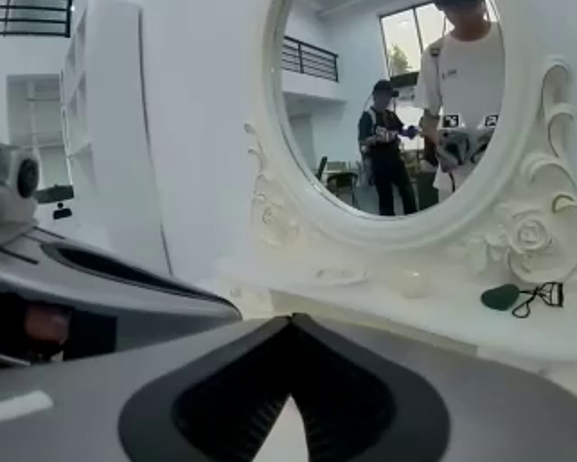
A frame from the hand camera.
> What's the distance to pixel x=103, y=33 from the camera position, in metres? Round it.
Maybe 0.84 metres.
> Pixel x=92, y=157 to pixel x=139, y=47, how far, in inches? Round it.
roughly 21 inches
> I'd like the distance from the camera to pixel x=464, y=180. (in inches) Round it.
Roughly 14 inches from the viewpoint.
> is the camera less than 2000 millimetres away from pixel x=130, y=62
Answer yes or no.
yes
